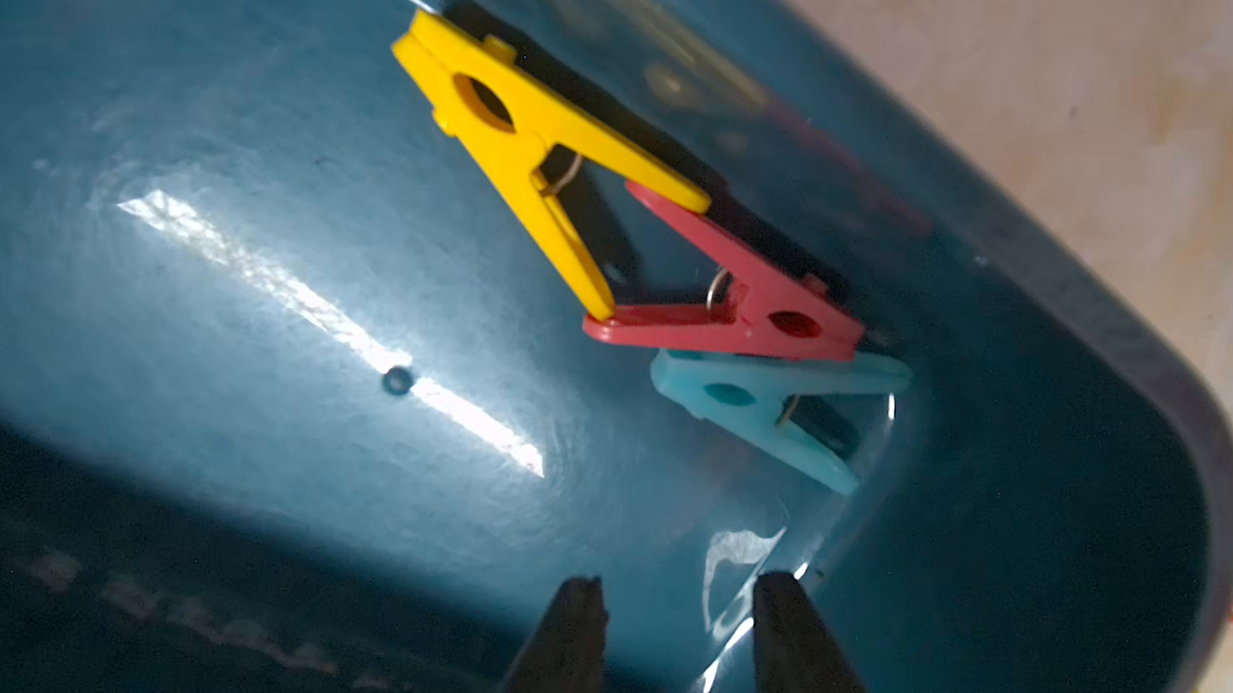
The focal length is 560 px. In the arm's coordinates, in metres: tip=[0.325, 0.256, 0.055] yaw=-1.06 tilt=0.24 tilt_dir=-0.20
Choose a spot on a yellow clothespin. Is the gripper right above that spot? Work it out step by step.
Yellow clothespin: at (497, 111)
Where the gripper would land: (646, 479)
Error right in the picture: about -0.026 m
Error up in the picture: about 0.078 m
Picture right, in the arm's axes = (cos(yaw), sin(yaw)) = (cos(-1.06), sin(-1.06)) = (0.489, -0.872)
Picture up, in the arm's axes = (-sin(yaw), cos(yaw)) = (0.872, 0.489)
Move = error right * picture right + error up * picture up = -0.026 * (0.489, -0.872) + 0.078 * (0.872, 0.489) = (0.055, 0.061) m
Goal = tip + move = (0.325, 0.256) + (0.055, 0.061) = (0.380, 0.317) m
Distance to move = sqrt(0.055^2 + 0.061^2) = 0.082 m
Lined up (within 0.02 m)? 0.082 >= 0.02, so no
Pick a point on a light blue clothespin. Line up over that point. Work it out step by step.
Light blue clothespin: at (735, 391)
Where the gripper would land: (646, 479)
Error right in the picture: about 0.019 m
Error up in the picture: about 0.024 m
Picture right, in the arm's axes = (cos(yaw), sin(yaw)) = (cos(-1.06), sin(-1.06)) = (0.489, -0.872)
Picture up, in the arm's axes = (-sin(yaw), cos(yaw)) = (0.872, 0.489)
Move = error right * picture right + error up * picture up = 0.019 * (0.489, -0.872) + 0.024 * (0.872, 0.489) = (0.030, -0.005) m
Goal = tip + move = (0.325, 0.256) + (0.030, -0.005) = (0.355, 0.251) m
Distance to move = sqrt(0.030^2 + (-0.005)^2) = 0.030 m
Lined up before moving (within 0.02 m)? 0.030 >= 0.02, so no
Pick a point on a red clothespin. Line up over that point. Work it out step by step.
Red clothespin: at (774, 319)
Where the gripper would land: (646, 479)
Error right in the picture: about 0.025 m
Error up in the picture: about 0.041 m
Picture right, in the arm's axes = (cos(yaw), sin(yaw)) = (cos(-1.06), sin(-1.06)) = (0.489, -0.872)
Picture up, in the arm's axes = (-sin(yaw), cos(yaw)) = (0.872, 0.489)
Move = error right * picture right + error up * picture up = 0.025 * (0.489, -0.872) + 0.041 * (0.872, 0.489) = (0.048, -0.002) m
Goal = tip + move = (0.325, 0.256) + (0.048, -0.002) = (0.373, 0.254) m
Distance to move = sqrt(0.048^2 + (-0.002)^2) = 0.048 m
Lined up before moving (within 0.02 m)? 0.048 >= 0.02, so no
